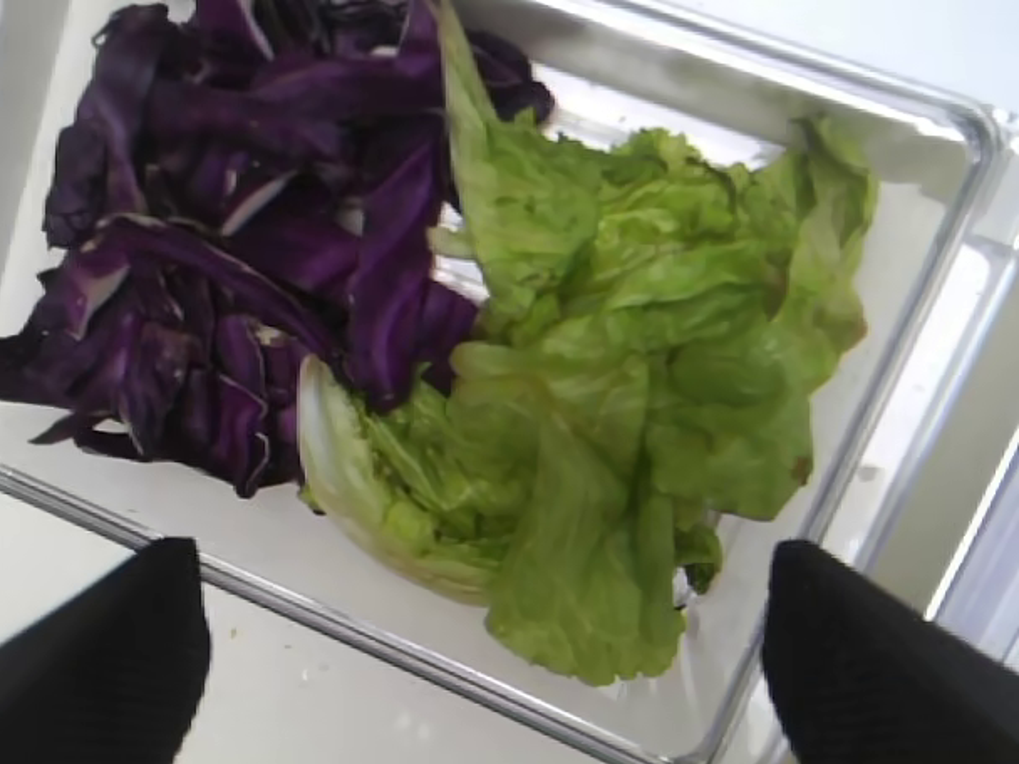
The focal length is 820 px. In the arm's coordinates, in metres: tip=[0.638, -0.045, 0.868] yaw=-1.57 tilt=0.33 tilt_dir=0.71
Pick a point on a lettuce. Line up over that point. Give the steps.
Lettuce: pixel (651, 419)
Spot straight below the gripper: (543, 497)
Gap right in the image: about 0.022 m
Gap up in the image: about 0.018 m
Image right, in the arm's axes = (cos(yaw), sin(yaw)) = (cos(-1.57), sin(-1.57)) = (0.001, -1.000)
Image up, in the arm's axes = (-sin(yaw), cos(yaw)) = (1.000, 0.001)
Move = gap right * image right + gap up * image up = 0.022 * (0.001, -1.000) + 0.018 * (1.000, 0.001) = (0.018, -0.022) m
Goal = tip + move = (0.638, -0.045) + (0.018, -0.022) = (0.656, -0.067) m
Distance to move = sqrt(0.018^2 + (-0.022)^2) = 0.028 m
Lined up already (within 0.02 m)? 0.028 >= 0.02, so no
